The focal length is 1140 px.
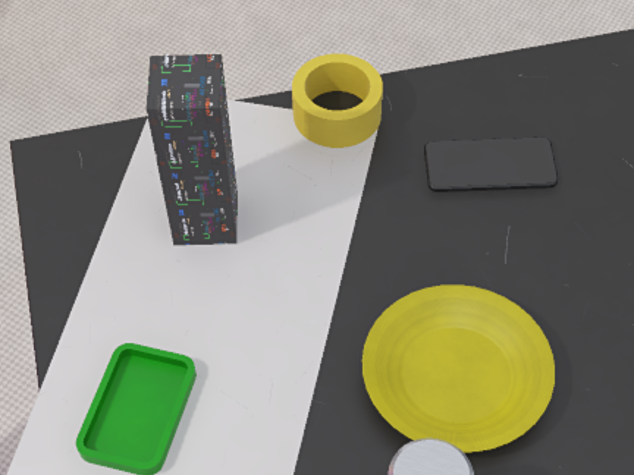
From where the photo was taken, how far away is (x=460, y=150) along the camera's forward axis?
131.4cm

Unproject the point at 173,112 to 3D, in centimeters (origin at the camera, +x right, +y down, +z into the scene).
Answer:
(-13.4, -11.7, 107.7)

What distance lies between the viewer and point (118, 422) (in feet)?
3.670

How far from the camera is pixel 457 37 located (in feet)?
8.758

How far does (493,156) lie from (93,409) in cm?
53.3

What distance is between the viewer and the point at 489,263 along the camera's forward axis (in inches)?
48.43

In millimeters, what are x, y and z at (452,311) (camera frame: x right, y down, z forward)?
(141, 77, 1181)

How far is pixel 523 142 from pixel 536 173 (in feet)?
0.154

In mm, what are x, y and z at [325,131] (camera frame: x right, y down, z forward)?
(9, -121, 1308)

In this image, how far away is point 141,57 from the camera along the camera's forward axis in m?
2.642

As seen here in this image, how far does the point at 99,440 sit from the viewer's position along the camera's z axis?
110.8 cm

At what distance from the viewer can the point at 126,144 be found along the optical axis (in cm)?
133.6

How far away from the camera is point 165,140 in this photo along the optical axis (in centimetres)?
110.8

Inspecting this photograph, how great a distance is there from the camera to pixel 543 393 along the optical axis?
111.2 cm

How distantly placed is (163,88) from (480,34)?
1704 millimetres
